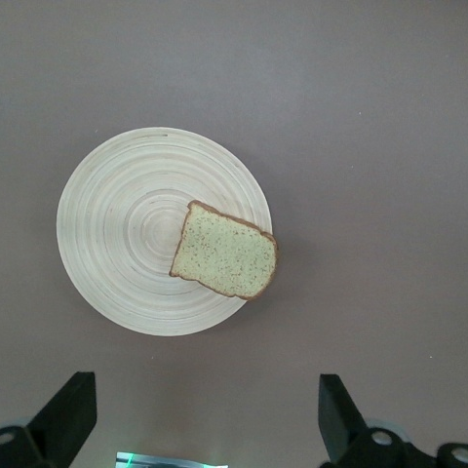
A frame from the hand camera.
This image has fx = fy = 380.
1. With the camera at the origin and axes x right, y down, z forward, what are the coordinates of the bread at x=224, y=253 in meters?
(-0.012, 0.022, 0.530)
